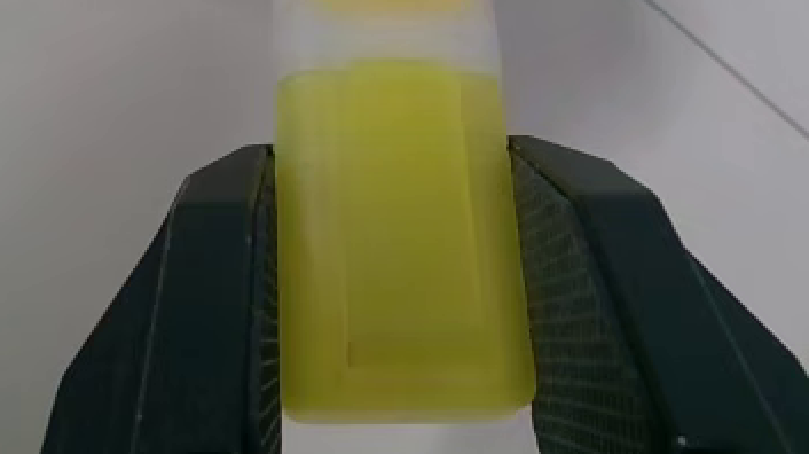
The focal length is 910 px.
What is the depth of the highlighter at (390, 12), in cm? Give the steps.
Real size ≈ 2.5 cm
Edge pixels: (276, 17), (491, 8)
Size in the image = √((491 − 276)² + (17 − 8)²) = 215 px
Distance from the camera = focal length × real size / size in the image = 910 × 2.5 / 215 = 10.6 cm
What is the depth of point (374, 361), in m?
0.084
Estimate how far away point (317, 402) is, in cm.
8.4
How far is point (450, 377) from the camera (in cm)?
8.4
